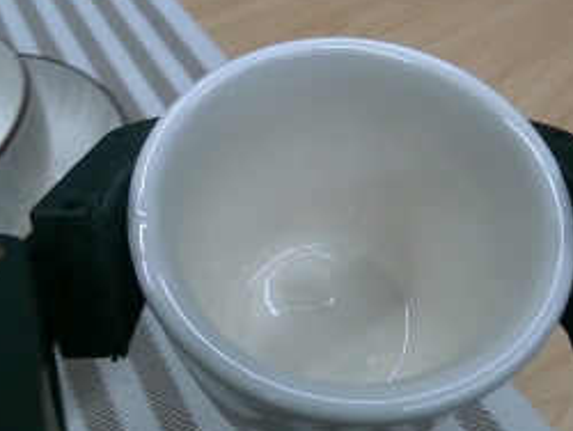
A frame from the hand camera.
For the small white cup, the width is 6.8 cm.
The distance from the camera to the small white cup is 11.8 cm.
